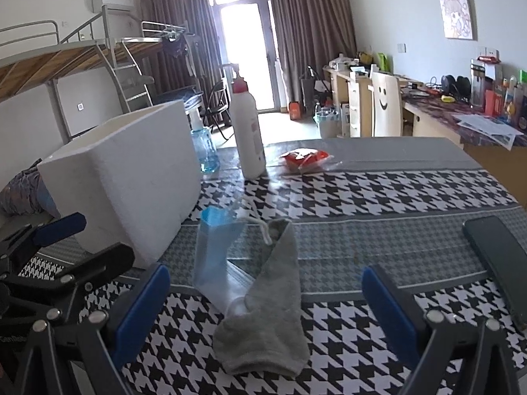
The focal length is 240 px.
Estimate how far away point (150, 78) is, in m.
1.747
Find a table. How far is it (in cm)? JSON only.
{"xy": [382, 206], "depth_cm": 30.0}
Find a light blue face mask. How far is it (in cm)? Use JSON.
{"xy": [214, 256], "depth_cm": 21.8}
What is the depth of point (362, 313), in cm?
18.1
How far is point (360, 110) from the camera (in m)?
1.639
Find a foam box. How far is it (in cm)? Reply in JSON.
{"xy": [128, 181], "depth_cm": 22.2}
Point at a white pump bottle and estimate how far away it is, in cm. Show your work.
Pixel: (247, 127)
Opposite edges: (233, 130), (259, 126)
Apparent size = √((259 - 233)² + (130 - 126)²) = 26 px
Real size ≈ 4.2 cm
Distance from the camera = focal length · real size / apparent size = 240 · 4.2 / 26 = 38.8 cm
